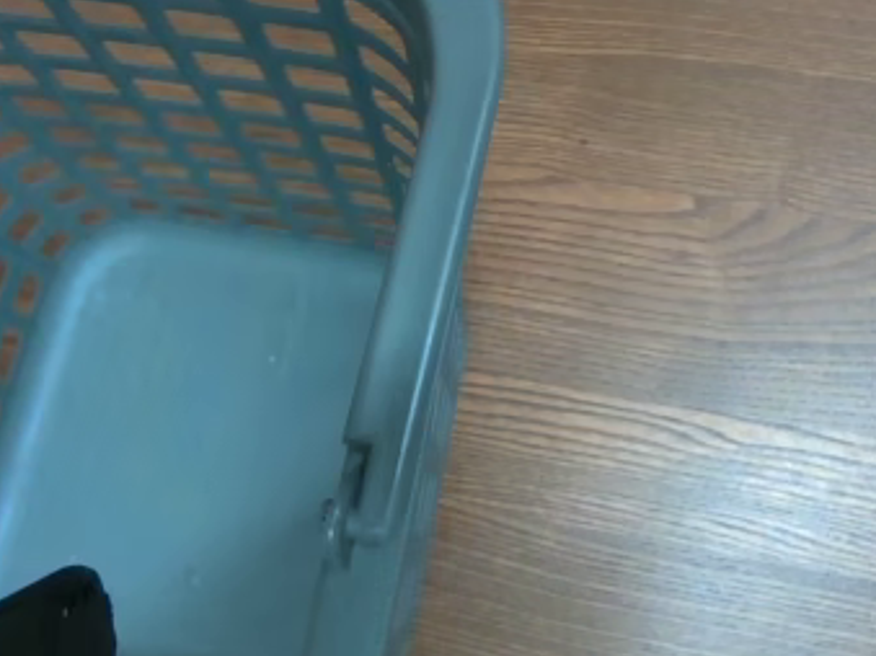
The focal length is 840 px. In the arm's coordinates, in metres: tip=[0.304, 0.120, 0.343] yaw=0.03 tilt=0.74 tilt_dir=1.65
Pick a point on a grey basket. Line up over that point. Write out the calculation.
Grey basket: at (107, 76)
Spot straight below the gripper: (571, 574)
Offset right in the image ≈ -0.174 m
Offset up in the image ≈ 0.182 m
Image right, in the arm's axes = (cos(yaw), sin(yaw)) = (cos(0.03), sin(0.03)) = (1.000, 0.030)
Image up, in the arm's axes = (-sin(yaw), cos(yaw)) = (-0.030, 1.000)
Move = offset right × image right + offset up × image up = -0.174 × (1.000, 0.030) + 0.182 × (-0.030, 1.000) = (-0.179, 0.177) m
New position = tip + move = (0.304, 0.120) + (-0.179, 0.177) = (0.125, 0.297) m
Distance to move = √((-0.179)² + 0.177²) = 0.252 m
Lined up before the move (within 0.02 m)? 0.252 ≥ 0.02, so no
